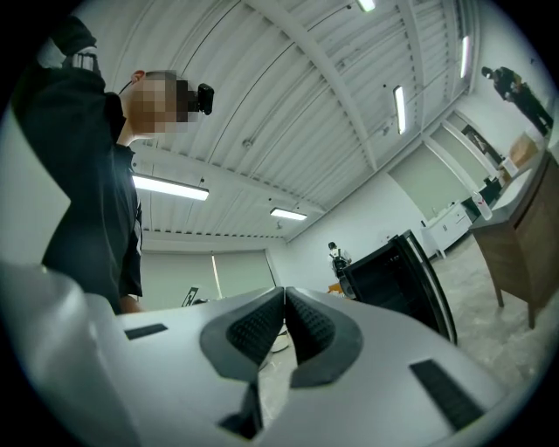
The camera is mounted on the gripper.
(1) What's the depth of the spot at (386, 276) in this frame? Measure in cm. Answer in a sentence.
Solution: The z-distance from the camera to the spot at (386, 276) is 65.1 cm.
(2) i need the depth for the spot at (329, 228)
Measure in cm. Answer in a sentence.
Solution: Seen from the camera, the spot at (329, 228) lies at a depth of 373.4 cm.
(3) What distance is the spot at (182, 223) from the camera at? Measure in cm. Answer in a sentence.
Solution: The estimated depth of the spot at (182, 223) from the camera is 223.3 cm.
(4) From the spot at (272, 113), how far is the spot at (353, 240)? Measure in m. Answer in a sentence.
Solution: A straight line from the spot at (272, 113) to the spot at (353, 240) would be 3.263 m long.
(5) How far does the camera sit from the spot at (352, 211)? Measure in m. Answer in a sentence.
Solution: The z-distance from the camera to the spot at (352, 211) is 3.353 m.
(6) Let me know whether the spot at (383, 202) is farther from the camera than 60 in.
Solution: yes
